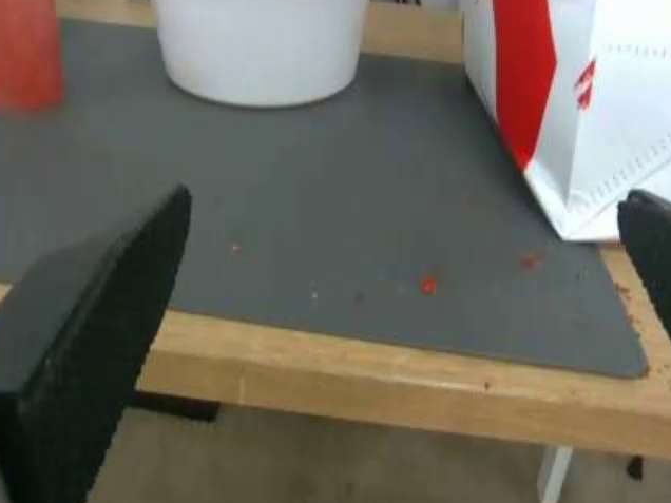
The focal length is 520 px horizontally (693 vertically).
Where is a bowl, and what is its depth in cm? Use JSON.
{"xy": [260, 7], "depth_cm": 41.2}
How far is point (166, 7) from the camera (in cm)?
43.5
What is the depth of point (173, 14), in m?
0.433
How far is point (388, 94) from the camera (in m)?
0.522
